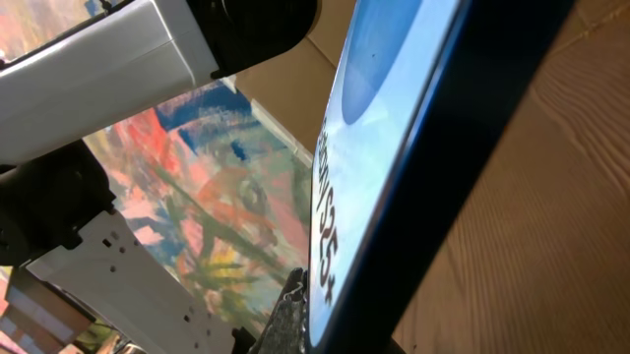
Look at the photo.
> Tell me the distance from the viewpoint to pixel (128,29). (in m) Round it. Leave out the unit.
0.16
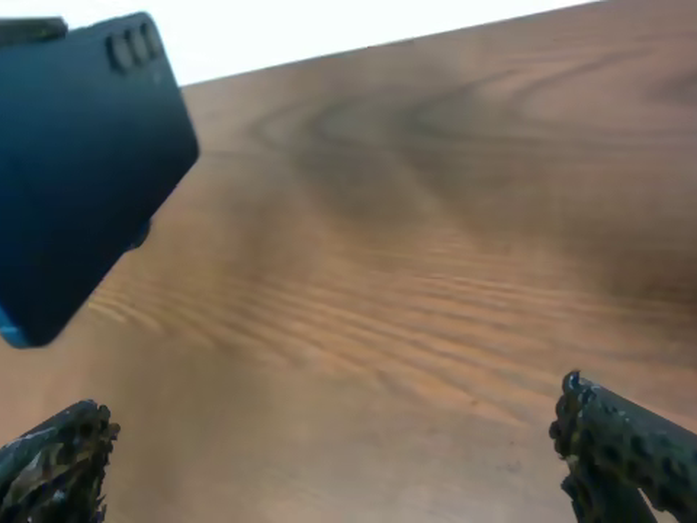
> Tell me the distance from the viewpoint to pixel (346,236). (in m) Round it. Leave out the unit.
0.41
